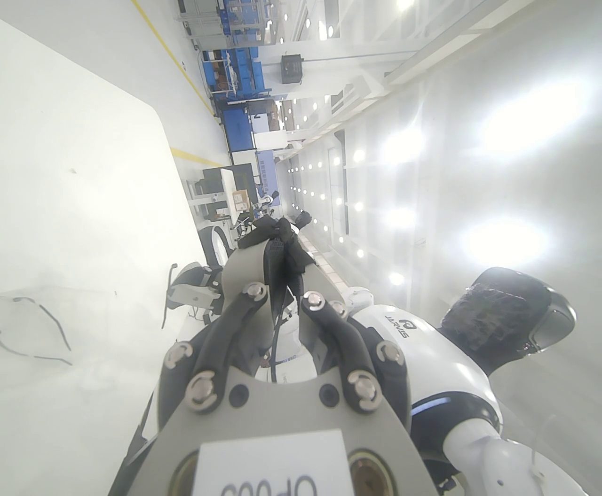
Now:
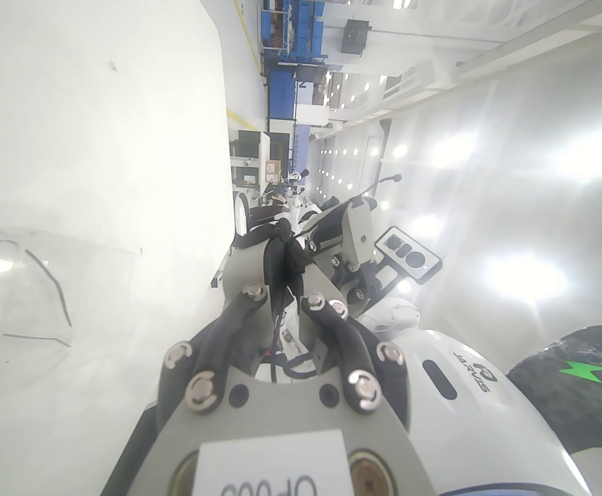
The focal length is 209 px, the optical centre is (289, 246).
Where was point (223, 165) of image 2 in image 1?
[183, 208]
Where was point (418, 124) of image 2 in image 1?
[368, 129]
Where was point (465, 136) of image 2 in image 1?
[410, 131]
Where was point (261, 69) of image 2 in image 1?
[213, 111]
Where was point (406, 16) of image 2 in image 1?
[331, 44]
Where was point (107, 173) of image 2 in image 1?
[80, 239]
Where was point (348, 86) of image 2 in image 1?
[299, 109]
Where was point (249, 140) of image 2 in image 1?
[214, 177]
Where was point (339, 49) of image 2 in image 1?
[280, 81]
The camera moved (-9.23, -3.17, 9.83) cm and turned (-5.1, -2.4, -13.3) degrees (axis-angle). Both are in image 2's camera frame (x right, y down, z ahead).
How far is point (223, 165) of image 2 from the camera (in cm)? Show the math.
Match in image 1: (183, 208)
Lens distortion: small
With the camera's turn undone = (183, 208) rotated by (5.1, 2.4, 13.3) degrees = (205, 167)
Parallax in x = 205 - 223 = -18 px
Pixels from centre = 205 - 289 = -84 px
Depth = (focal length × move right - pixels from centre × move ahead) / parallax = (209 × (-9.23) - (-84) × 9.83) / (-18) = (-1929.07 - (-825.72)) / (-18) = -1103.35 / (-18) = 61.3 cm
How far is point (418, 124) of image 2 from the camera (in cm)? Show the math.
Match in image 1: (368, 129)
Lens distortion: small
With the camera's turn undone = (368, 129) rotated by (5.1, 2.4, 13.3) degrees = (412, 125)
Parallax in x = 412 - 418 = -6 px, too small to triangulate
Depth ≈ 467.8 cm
